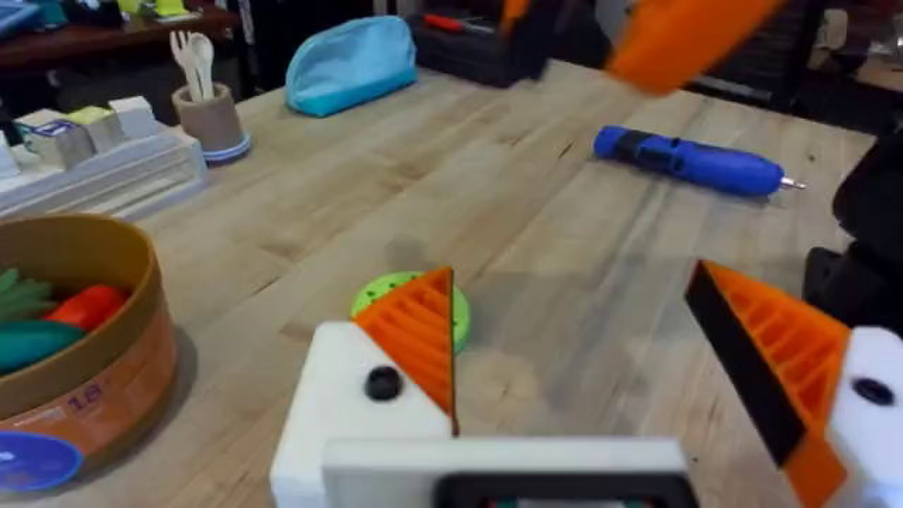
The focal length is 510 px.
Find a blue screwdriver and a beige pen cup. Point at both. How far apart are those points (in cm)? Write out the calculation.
Blue screwdriver: pixel (735, 171), depth ~ 56.3 cm
Beige pen cup: pixel (208, 117), depth ~ 54.0 cm
Offset in the image plane ~ 57.0 cm
Depth offset = 56.3 - 54.0 = 2.3 cm
Distance = sqrt(offset in the image plane**2 + depth offset**2) = sqrt(57.0**2 + 2.3**2) = 57.0 cm
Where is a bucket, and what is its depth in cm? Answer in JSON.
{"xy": [82, 401], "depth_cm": 25.1}
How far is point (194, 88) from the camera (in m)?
0.553
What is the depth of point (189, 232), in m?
0.469
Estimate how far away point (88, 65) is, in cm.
242.6
